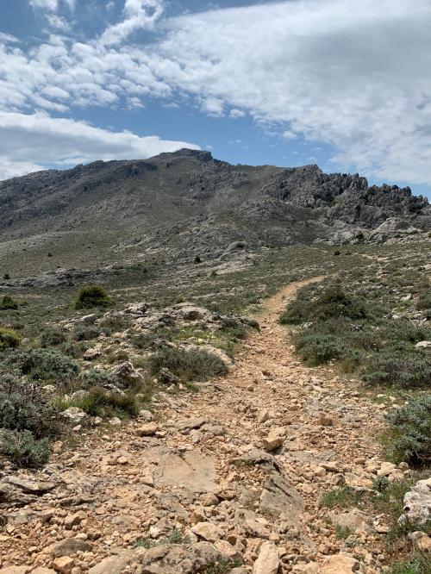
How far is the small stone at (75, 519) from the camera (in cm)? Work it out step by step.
Edges: (64, 525), (86, 514)
Physical size: about 31.2 cm
Size in the image = sqrt((86 - 64)^2 + (525 - 514)^2) = 25 px
Focal length: about 390 px
Distance = focal length * physical size / size in the image = 390 * 31.2 / 25 = 486.7 cm
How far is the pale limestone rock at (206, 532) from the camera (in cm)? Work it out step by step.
Edges: (191, 527), (221, 537)
Physical size: about 37.7 cm
Size in the image = sqrt((221 - 191)^2 + (537 - 527)^2) = 32 px
Distance = focal length * physical size / size in the image = 390 * 37.7 / 32 = 459.5 cm
